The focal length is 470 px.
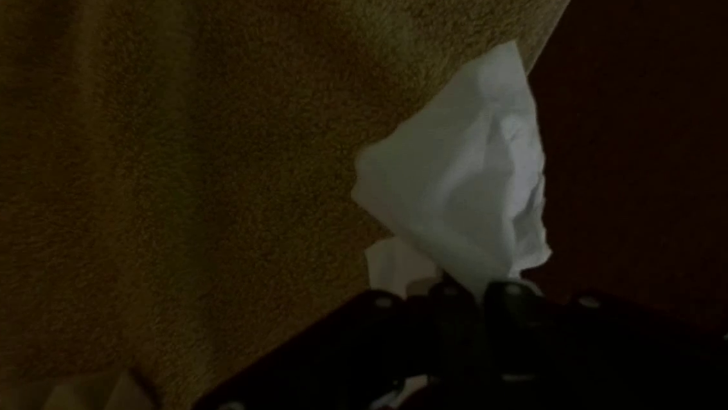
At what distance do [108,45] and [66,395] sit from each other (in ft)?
0.53

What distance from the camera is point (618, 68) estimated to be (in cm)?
21.3

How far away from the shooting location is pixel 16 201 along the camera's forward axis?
234 mm

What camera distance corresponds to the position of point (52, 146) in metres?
0.23

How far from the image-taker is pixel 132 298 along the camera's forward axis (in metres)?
0.23

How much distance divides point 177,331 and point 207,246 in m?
0.04

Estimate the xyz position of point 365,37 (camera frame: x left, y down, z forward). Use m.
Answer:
(-0.001, -0.076, 0.216)

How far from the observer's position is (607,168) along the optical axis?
8.34 inches

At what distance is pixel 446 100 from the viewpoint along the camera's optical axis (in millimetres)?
140

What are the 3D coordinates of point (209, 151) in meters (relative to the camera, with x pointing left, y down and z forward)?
(0.074, -0.026, 0.229)

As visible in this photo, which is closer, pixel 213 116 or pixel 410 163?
pixel 410 163

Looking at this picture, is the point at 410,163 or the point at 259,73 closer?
the point at 410,163

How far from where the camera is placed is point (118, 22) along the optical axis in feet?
0.72

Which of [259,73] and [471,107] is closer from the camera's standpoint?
[471,107]

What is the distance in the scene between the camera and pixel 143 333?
0.744 feet

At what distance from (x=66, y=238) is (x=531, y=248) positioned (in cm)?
21.5

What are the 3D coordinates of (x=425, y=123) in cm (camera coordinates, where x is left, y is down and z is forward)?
(-1.8, -2.4, 14.0)

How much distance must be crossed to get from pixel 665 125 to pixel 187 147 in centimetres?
22.2

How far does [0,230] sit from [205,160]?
0.11m

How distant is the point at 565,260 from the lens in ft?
0.70
